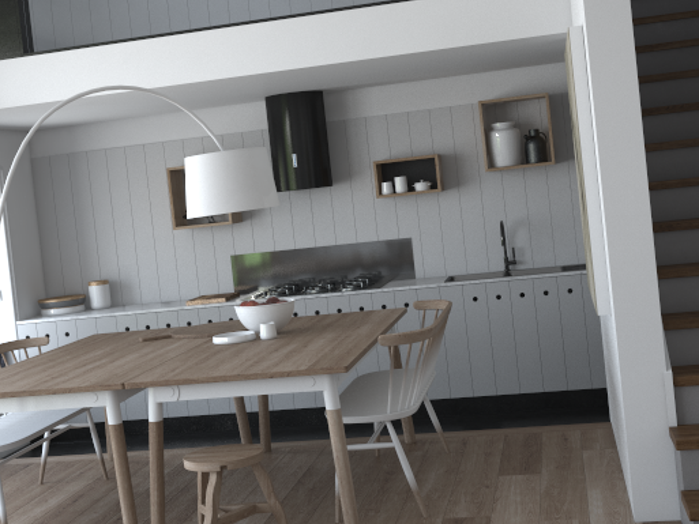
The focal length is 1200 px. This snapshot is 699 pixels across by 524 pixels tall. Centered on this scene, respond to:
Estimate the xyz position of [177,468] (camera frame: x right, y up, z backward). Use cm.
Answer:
(-95, -115, -667)

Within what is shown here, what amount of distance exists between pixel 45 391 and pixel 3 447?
0.60m

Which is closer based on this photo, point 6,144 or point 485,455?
point 485,455

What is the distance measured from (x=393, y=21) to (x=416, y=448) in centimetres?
235

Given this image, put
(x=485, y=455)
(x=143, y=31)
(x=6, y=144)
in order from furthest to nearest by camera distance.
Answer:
(x=6, y=144) → (x=143, y=31) → (x=485, y=455)

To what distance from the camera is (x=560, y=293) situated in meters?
7.94

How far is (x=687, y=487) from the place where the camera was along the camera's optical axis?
4.61m

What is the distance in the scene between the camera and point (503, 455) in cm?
625

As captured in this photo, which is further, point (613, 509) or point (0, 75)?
point (0, 75)

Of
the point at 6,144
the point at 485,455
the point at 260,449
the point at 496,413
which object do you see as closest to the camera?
the point at 260,449

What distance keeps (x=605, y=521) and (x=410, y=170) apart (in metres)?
4.09

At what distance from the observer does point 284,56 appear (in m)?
6.77

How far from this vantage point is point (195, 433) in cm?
839

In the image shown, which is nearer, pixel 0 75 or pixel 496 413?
pixel 0 75

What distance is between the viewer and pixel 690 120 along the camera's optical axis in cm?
635

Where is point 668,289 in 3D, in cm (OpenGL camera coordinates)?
(139, -12, -537)

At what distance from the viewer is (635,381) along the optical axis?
4.86 meters

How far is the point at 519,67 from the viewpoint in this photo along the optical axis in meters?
8.41

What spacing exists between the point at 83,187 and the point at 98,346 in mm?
2897

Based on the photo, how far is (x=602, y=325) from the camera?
21.4 ft

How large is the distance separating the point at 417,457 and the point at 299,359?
5.09 feet

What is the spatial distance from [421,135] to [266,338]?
3114mm

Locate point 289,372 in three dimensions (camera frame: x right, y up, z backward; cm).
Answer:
(-24, -44, -480)
